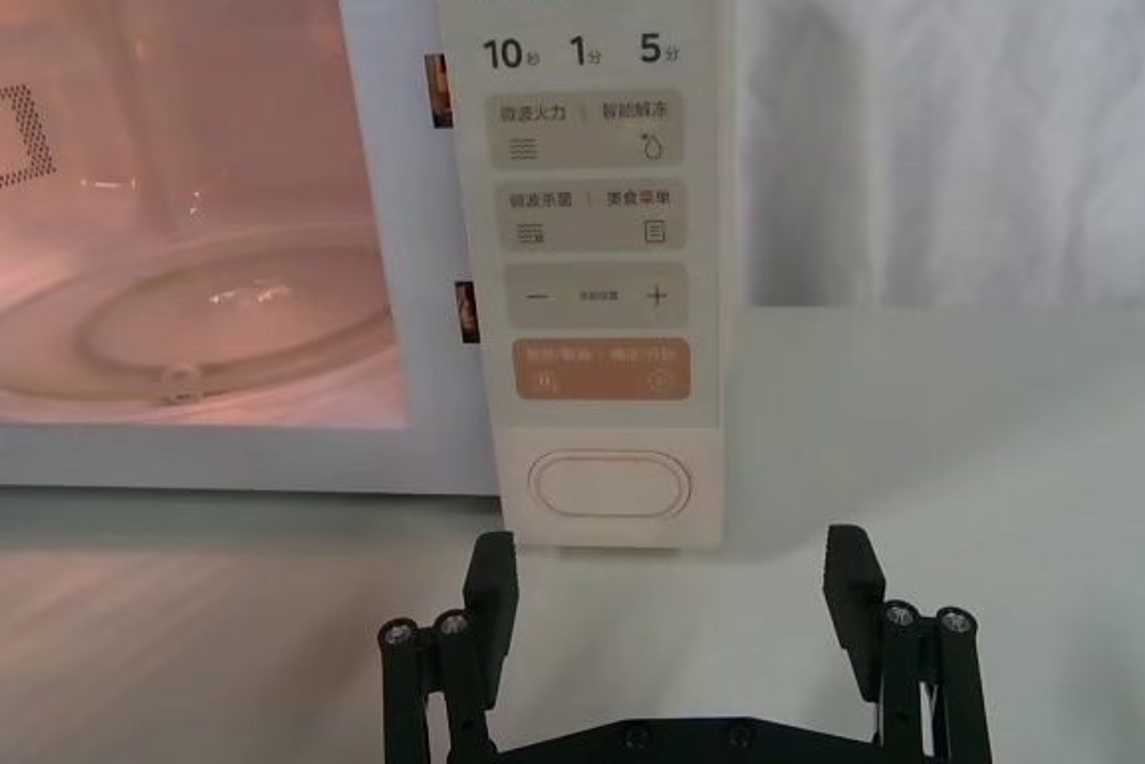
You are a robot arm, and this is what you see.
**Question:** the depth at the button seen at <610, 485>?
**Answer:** 27.9 centimetres.

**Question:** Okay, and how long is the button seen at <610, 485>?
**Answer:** 5.7 centimetres.

